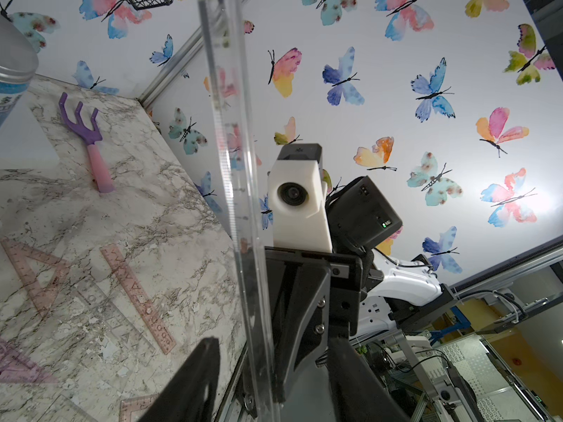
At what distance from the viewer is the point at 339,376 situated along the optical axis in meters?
0.078

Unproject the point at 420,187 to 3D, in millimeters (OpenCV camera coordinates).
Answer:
(412, -64, 721)

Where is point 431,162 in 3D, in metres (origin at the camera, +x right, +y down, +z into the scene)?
(0.430, -0.130, 0.701)

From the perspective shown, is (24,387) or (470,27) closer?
(24,387)

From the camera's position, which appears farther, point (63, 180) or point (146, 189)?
point (146, 189)

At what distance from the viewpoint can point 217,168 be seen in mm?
823

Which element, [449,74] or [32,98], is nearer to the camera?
[32,98]

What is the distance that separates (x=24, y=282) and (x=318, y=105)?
73.3 centimetres

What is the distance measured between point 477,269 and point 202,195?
91.7 centimetres

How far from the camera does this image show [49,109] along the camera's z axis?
0.451 metres

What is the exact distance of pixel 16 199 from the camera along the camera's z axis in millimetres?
329

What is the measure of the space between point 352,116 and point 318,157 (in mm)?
642

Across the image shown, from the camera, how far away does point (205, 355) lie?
0.080m

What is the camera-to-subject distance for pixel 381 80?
2.245 ft

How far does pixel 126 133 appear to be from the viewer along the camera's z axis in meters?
0.616

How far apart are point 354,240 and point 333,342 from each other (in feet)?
0.481

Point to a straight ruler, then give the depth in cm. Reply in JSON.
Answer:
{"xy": [137, 295], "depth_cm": 41.3}

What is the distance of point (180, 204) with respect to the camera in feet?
2.145
